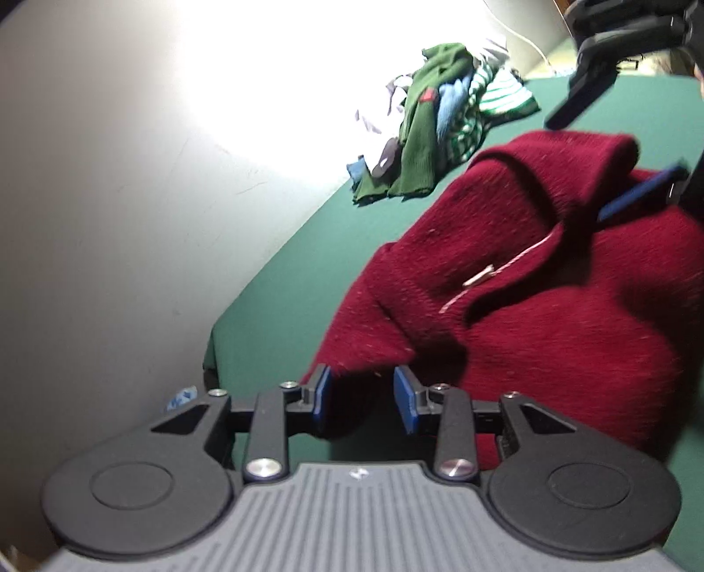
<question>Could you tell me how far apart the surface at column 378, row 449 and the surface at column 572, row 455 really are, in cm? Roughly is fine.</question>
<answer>My estimate is 20 centimeters.</answer>
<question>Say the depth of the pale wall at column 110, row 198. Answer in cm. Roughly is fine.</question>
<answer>That's 47 centimeters.</answer>
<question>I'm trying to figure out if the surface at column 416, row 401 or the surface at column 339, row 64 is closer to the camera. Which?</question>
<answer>the surface at column 416, row 401</answer>
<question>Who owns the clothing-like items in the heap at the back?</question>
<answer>The photo can't tell us who owns them.</answer>
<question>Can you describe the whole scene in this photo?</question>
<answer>A dark gripper with blue-tipped fingers is in the foreground, over a green surface where a bunched-up dark red fabric item lies. Farther back is a pile of green, white, blue and striped fabric, next to a pale, brightly lit surface. Part of another dark gripper reaches in from the upper right.</answer>
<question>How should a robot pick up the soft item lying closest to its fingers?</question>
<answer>Pinch a raised fold gently and lift slowly so the fabric doesn't snag or slip.</answer>
